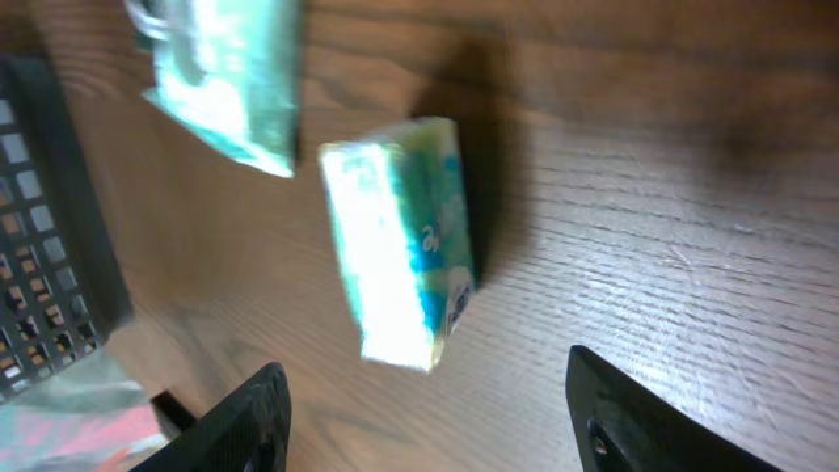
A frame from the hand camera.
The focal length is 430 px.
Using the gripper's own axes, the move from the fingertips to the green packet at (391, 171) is 7 mm left, 37 mm up and 45 mm forward.
